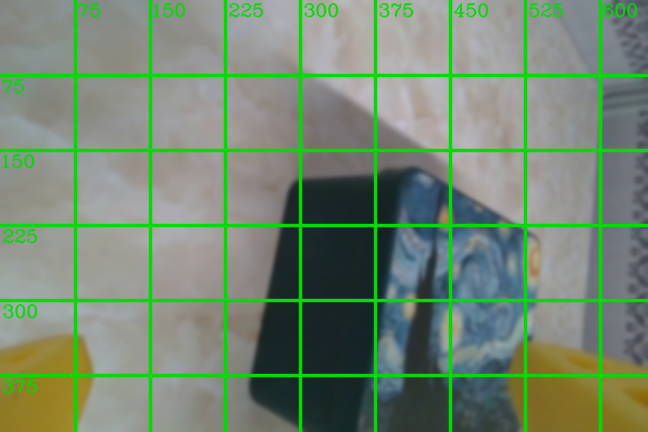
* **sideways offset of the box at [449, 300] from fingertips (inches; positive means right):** +3
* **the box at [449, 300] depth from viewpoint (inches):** 8
